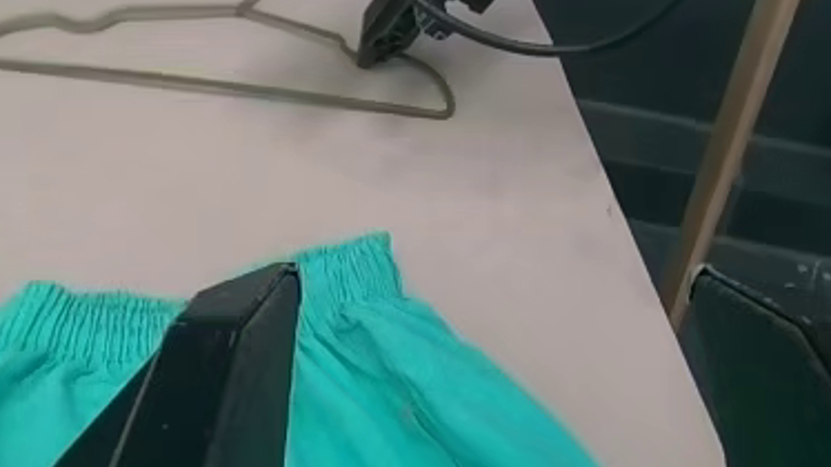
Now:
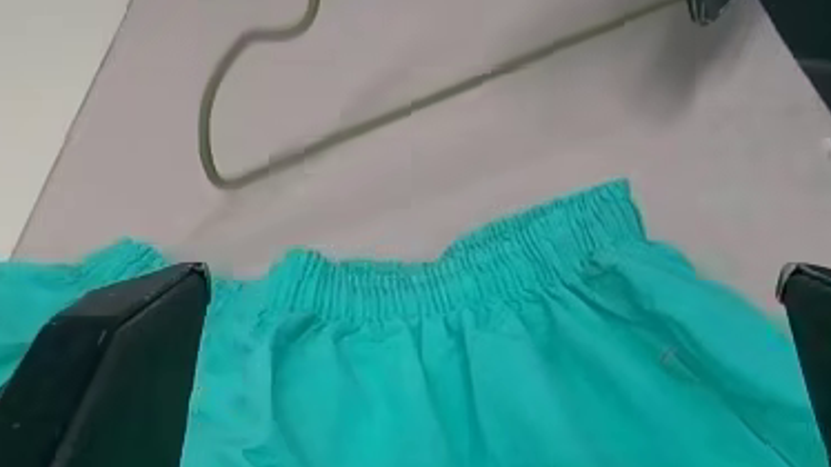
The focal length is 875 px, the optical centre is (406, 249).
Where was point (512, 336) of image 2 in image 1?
hidden
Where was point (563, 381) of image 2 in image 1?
[298, 436]
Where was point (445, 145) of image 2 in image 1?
[228, 179]
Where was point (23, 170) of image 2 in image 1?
out of view
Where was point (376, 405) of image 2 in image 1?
hidden
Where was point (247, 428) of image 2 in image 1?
out of view
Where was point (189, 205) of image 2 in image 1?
out of view
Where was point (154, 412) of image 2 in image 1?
on the gripper
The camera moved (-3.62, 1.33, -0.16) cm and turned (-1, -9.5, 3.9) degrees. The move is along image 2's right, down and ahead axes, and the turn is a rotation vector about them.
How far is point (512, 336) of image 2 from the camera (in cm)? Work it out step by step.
Same point in image 1: hidden, so can't triangulate
Depth: about 30.3 cm
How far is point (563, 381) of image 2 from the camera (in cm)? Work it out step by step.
Same point in image 1: (298, 436)
Lens distortion: small
With the camera's turn undone = (298, 436) rotated by (1, 9.5, -3.9) degrees = (456, 421)
Disparity in x = 456 - 563 = -107 px
Pixels from centre = 456 - 406 = 50 px
Depth = (focal length * move right - pixels from centre * move ahead) / disparity = (875 * (-3.62) - 50 * (-0.16)) / (-107) = (-3167.5 - (-8)) / (-107) = -3159.5 / (-107) = 29.5 cm
